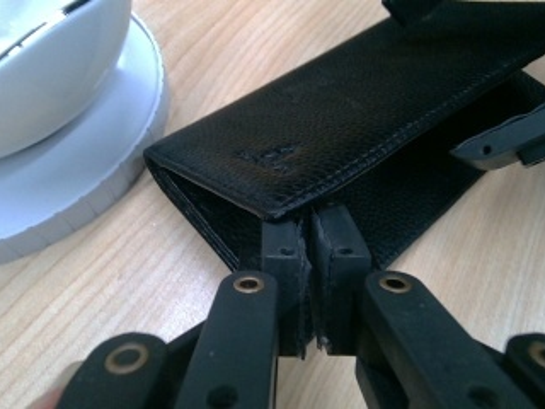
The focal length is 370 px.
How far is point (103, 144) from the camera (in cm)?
15.4
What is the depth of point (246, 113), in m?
0.140
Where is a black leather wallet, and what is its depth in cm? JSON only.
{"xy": [341, 135], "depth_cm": 10.4}
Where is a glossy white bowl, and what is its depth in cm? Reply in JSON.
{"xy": [7, 62], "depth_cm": 9.5}
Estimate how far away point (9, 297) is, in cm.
13.2
